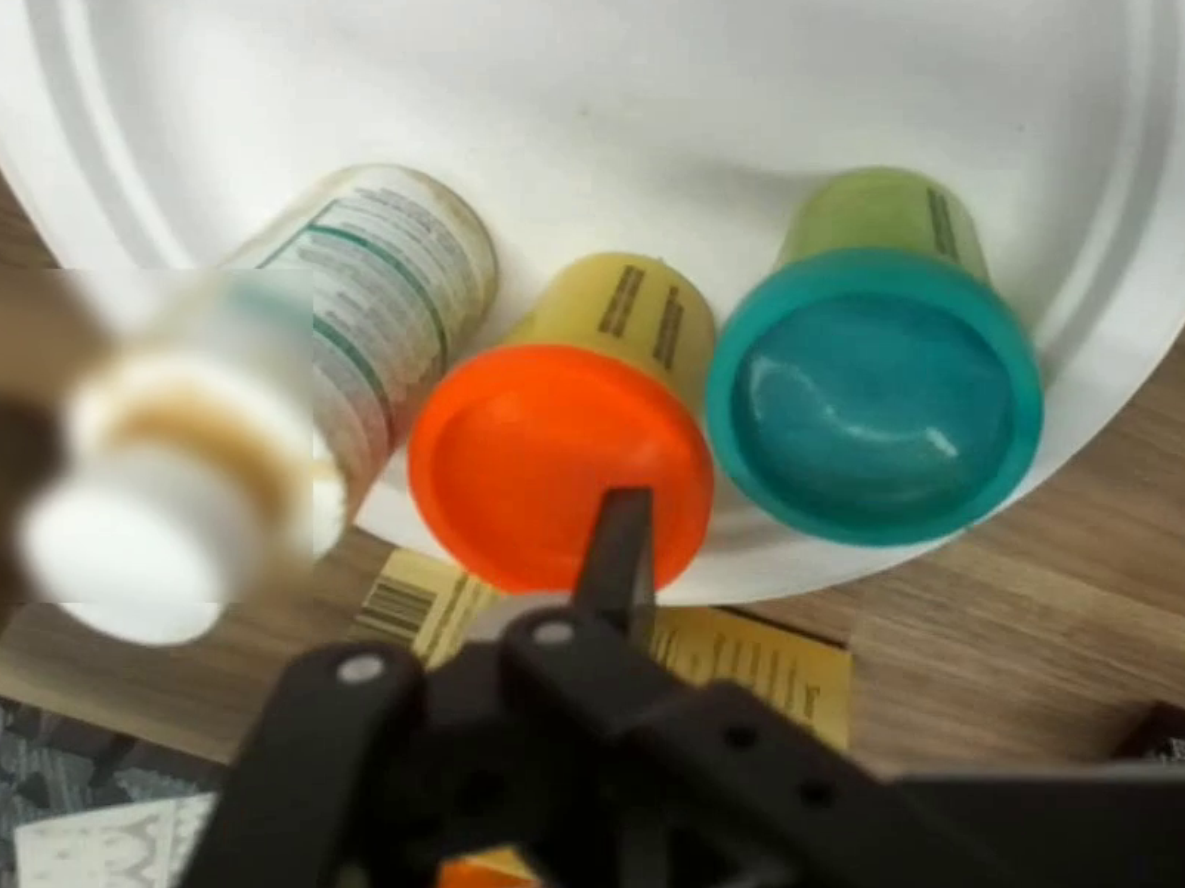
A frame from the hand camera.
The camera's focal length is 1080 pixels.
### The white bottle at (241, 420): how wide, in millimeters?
Maybe 38 millimeters.

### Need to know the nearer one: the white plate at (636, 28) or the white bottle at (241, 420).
The white bottle is closer to the camera.

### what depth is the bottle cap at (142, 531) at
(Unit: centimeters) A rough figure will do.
About 13 centimeters.

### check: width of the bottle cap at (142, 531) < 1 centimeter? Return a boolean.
false

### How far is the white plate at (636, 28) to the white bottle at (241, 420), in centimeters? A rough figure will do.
I get 9 centimeters.

